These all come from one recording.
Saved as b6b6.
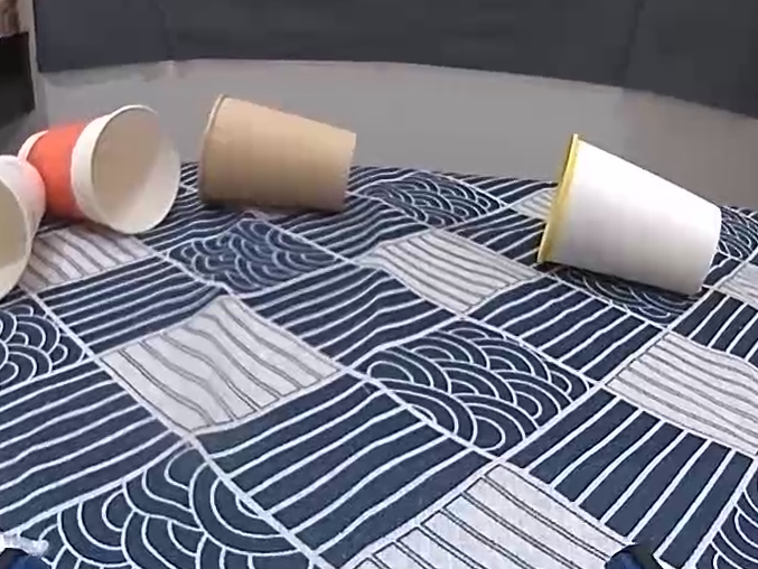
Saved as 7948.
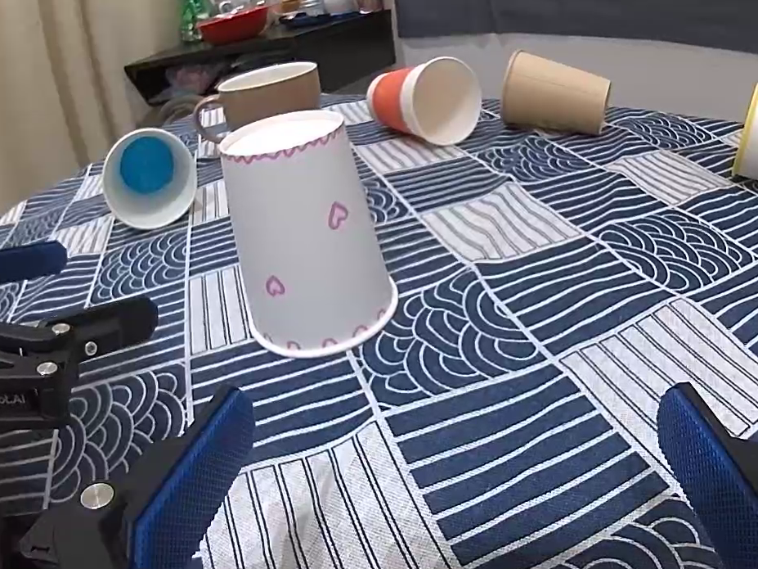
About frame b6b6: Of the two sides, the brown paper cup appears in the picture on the left.
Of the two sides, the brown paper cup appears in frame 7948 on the right.
